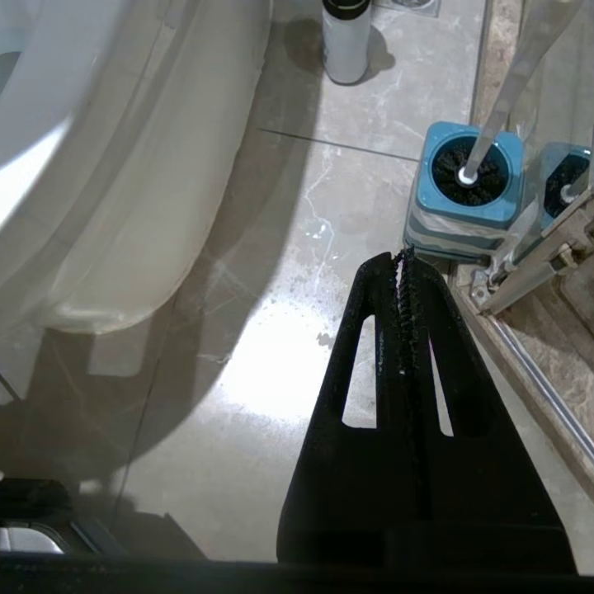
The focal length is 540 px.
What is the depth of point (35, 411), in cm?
63.8
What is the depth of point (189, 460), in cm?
62.6
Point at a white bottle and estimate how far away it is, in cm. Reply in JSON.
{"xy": [346, 71], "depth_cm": 70.2}
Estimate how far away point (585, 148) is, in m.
0.387
